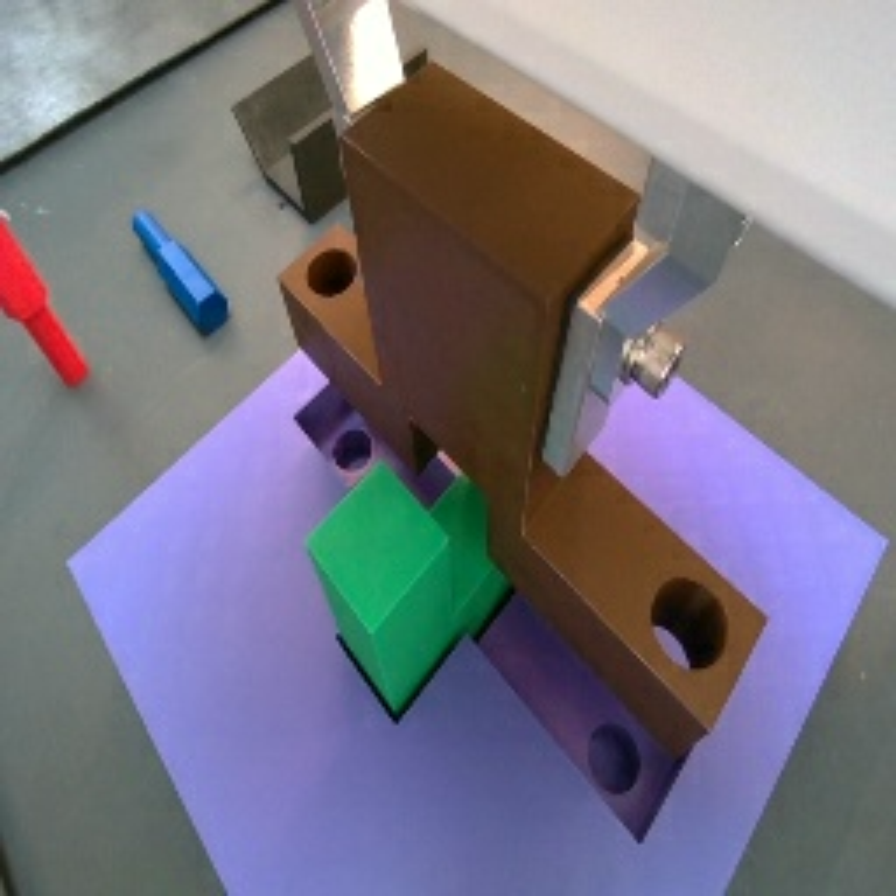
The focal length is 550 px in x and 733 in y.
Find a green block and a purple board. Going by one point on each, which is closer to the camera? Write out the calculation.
Green block: pixel (383, 568), depth ≈ 15.3 cm
Purple board: pixel (208, 600), depth ≈ 21.1 cm
Depths: 15.3 < 21.1
Answer: green block
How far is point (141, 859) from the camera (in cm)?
22.2
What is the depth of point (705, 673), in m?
0.149
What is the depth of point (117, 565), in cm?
21.9
